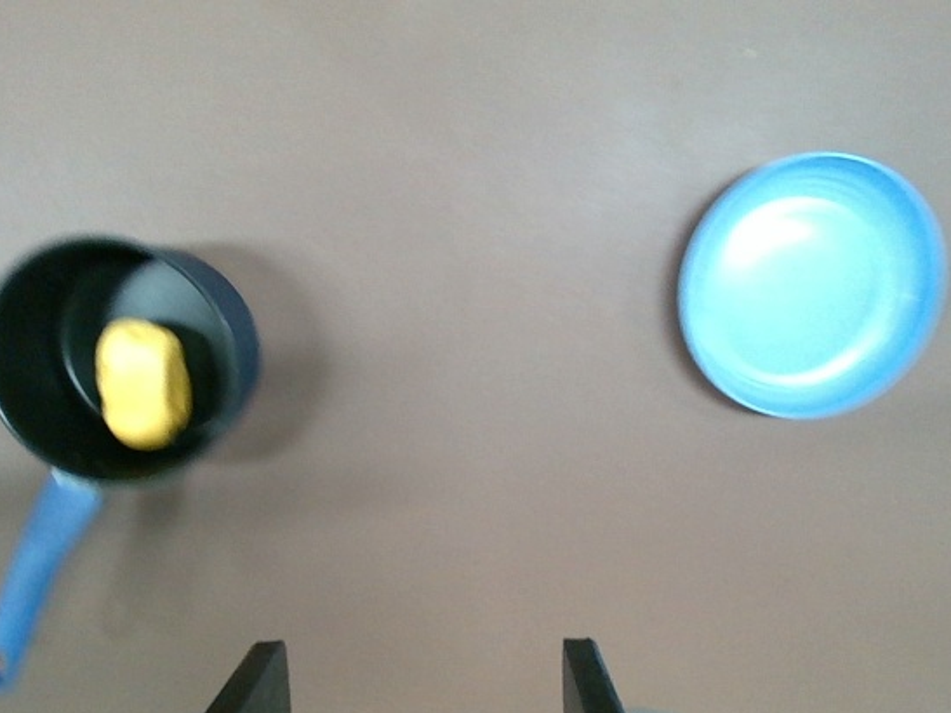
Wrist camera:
Query: Quick check: fingertips to the yellow potato at pixel x=141, y=360, along the approach axis, how far? (in m)
Result: 0.325 m
Query: how much to move the arm left or right and up or down so it lines up with the yellow potato at pixel x=141, y=360
(in m)
Result: Left 0.219 m; up 0.065 m
